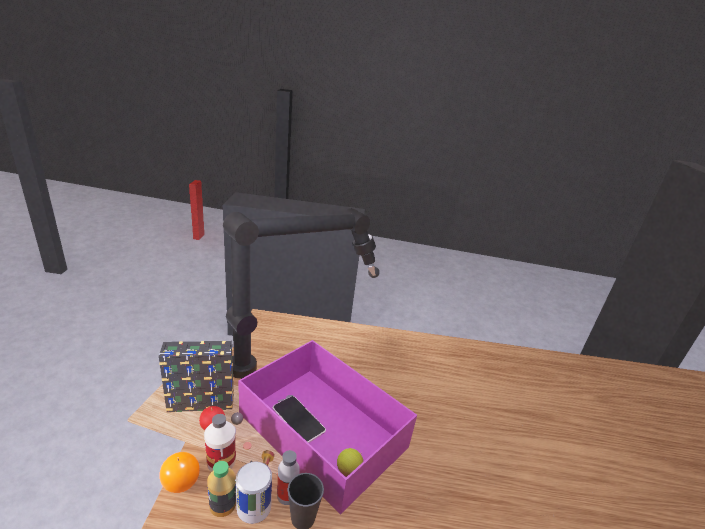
- camera range to the box located at column 197, row 375: 42 inches
- depth at the phone located at column 299, row 418: 45 inches
- range to the bottle located at column 221, row 490: 34 inches
